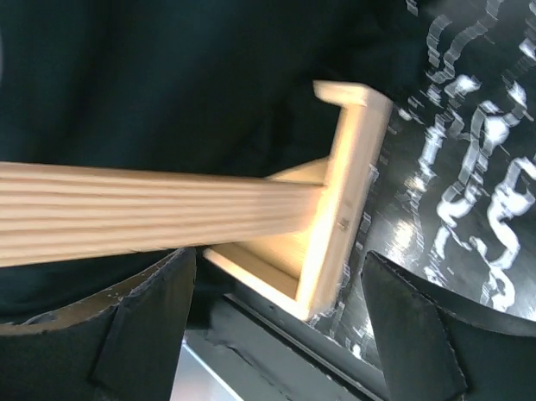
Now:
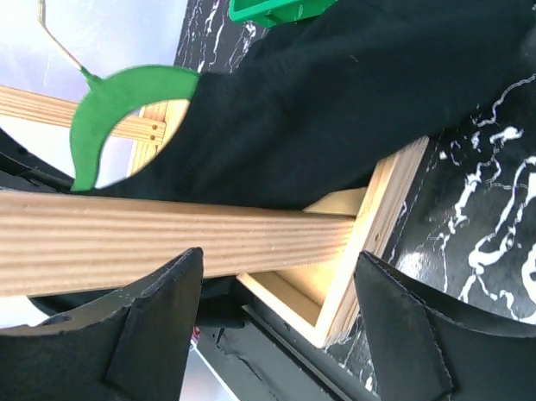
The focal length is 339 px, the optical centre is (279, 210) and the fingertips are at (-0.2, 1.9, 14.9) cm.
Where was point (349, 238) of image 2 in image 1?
[319, 206]
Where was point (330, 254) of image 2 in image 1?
[302, 223]
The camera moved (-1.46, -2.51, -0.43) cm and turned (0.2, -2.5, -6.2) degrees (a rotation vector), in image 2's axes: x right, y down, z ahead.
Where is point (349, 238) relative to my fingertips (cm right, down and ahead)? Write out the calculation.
Match in image 1: (319, 206)
Lens distortion: small
Corrected for the turn = (319, 206) rotated by (-0.2, 2.5, 6.2) degrees = (334, 212)
Shift in y = 212 - 238 = -26 px
Pixels from centre = 212 - 210 = 2 px
Depth = (focal length * move down - pixels from centre * move ahead) / shift = (339 * (-2.51) - 2 * (-0.43)) / (-26) = (-850.89 - (-0.86)) / (-26) = -850.03 / (-26) = 32.7 cm
Right of the camera = (x - centre x) * depth / focal length = (349 - 279) * 32.7 / 339 = 6.8 cm
Down from the camera = (y - centre y) * depth / focal length = (238 - 210) * 32.7 / 339 = 2.7 cm
Offset = (right, down, depth) - fingertips = (6.8, 2.7, 32.7) - (-0.2, 1.9, 14.9) = (7.0, 0.8, 17.8) cm
Would the fingertips close on that exact spot? no
